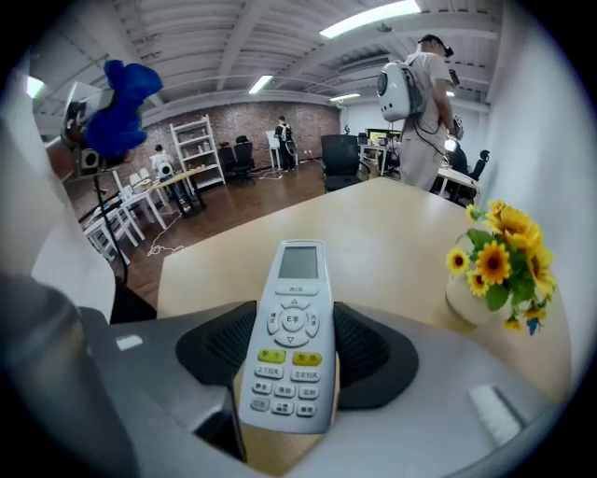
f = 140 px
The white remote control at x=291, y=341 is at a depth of 7 cm.
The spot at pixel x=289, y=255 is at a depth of 13 cm.
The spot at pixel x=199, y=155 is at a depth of 302 cm.
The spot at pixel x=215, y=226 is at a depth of 183 cm.
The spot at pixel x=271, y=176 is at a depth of 361 cm.
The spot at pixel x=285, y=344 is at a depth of 7 cm.
